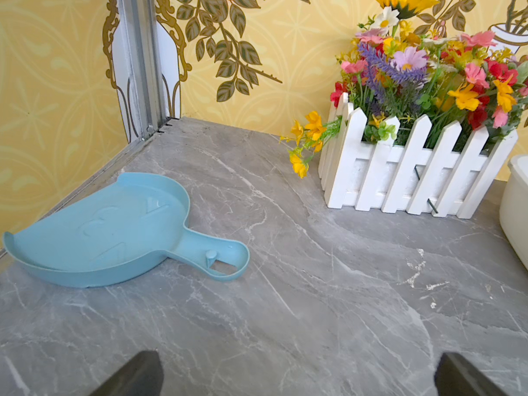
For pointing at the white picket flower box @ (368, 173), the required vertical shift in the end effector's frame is down.
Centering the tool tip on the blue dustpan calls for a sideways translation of 17 centimeters to the left.
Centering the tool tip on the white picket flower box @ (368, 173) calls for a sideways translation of 9 centimeters to the right.
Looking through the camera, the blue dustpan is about 28 centimeters away.
